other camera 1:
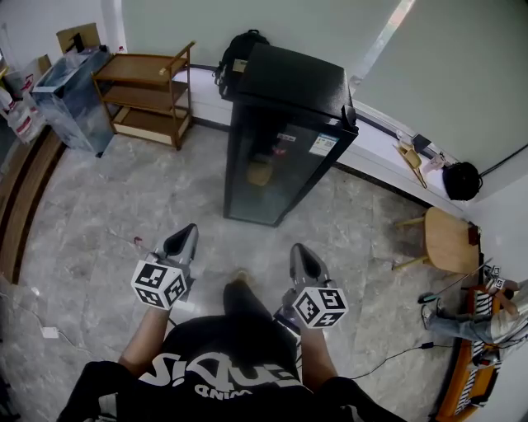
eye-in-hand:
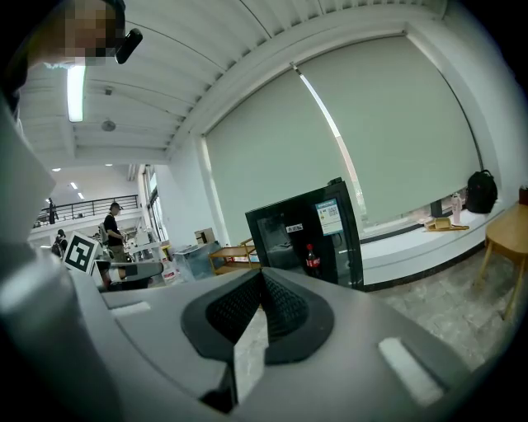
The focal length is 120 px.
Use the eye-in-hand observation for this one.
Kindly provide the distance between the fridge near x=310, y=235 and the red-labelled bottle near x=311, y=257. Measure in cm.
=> Around 8.7 cm
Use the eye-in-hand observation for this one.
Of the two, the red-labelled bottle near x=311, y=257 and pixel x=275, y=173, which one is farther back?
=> Pixel x=275, y=173
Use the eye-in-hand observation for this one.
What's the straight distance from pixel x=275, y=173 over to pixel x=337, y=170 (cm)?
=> Around 64.4 cm
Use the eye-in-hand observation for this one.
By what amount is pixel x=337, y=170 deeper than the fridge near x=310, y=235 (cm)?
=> Around 62.9 cm
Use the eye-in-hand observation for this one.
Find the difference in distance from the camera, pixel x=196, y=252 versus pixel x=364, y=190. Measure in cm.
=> Around 37.9 cm
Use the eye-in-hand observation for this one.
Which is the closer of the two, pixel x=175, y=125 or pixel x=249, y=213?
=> Pixel x=249, y=213
